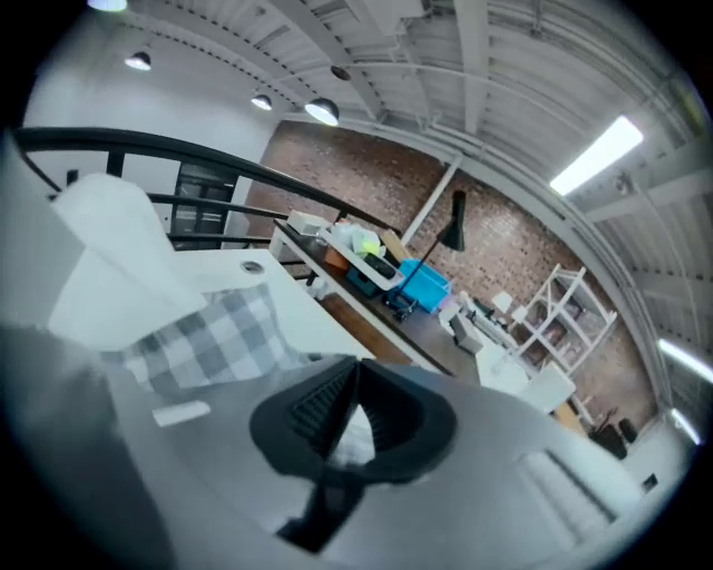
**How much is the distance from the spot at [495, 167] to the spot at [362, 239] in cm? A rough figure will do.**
277

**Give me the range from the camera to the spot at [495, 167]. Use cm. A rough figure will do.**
182

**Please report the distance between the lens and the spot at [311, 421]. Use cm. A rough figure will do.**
7

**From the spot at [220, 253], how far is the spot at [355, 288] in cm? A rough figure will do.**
46

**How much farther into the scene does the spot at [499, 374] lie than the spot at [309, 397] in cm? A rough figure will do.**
50

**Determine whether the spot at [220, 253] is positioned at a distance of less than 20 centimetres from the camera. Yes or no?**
No.

